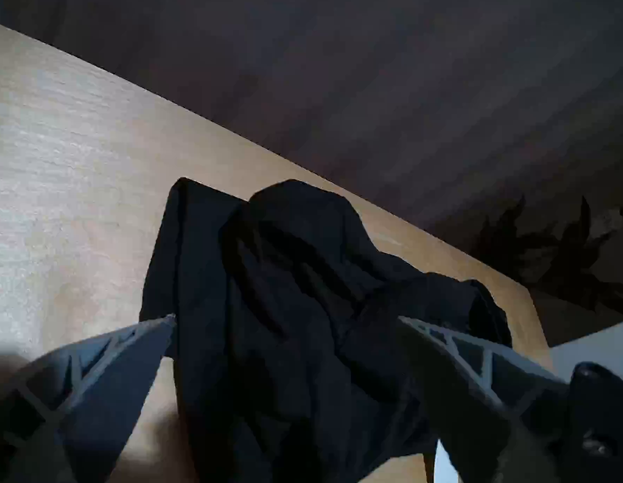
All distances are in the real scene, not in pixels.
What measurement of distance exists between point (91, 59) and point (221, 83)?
31.8 cm

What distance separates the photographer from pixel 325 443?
167 mm

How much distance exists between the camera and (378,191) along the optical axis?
1286 millimetres

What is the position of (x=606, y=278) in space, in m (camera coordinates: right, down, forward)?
(1.091, 0.141, 1.144)

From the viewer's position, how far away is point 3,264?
0.446 feet

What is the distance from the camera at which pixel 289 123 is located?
0.978 meters

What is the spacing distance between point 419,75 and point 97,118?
34.53 inches

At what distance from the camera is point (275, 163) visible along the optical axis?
32.1 cm

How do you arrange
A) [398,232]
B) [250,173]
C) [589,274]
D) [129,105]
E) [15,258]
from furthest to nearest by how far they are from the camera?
[589,274], [398,232], [250,173], [129,105], [15,258]

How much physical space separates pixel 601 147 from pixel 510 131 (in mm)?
472

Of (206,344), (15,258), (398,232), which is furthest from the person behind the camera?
(398,232)

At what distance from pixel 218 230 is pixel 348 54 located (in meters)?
0.760

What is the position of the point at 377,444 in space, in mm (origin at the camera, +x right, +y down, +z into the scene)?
(49, 148, 241)

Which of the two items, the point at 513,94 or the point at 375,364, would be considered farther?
the point at 513,94

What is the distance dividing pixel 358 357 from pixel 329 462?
8.6cm

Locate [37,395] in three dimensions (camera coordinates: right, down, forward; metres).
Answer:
(-0.056, 0.033, 0.060)

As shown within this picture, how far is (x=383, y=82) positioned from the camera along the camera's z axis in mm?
890

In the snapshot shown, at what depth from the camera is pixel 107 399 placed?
7.2 centimetres

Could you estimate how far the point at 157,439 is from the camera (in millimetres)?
155

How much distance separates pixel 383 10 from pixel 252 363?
822 millimetres

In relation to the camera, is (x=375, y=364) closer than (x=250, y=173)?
Yes

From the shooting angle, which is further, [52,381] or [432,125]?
[432,125]

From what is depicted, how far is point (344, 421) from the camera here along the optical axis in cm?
18.4
